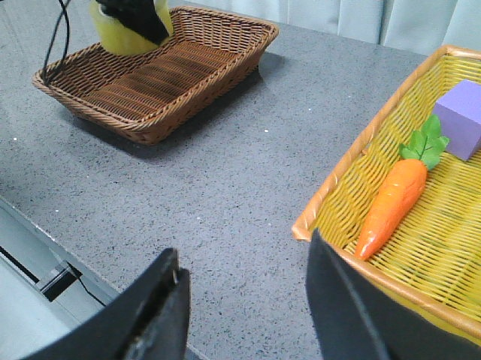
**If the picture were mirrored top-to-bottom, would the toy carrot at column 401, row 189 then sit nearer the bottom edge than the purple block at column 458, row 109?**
no

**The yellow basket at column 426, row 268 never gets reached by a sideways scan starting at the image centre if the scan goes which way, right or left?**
left

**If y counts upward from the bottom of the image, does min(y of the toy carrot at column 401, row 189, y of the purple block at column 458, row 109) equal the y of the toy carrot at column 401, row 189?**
yes

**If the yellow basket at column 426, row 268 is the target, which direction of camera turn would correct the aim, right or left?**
right

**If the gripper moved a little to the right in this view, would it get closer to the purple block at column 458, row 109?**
yes

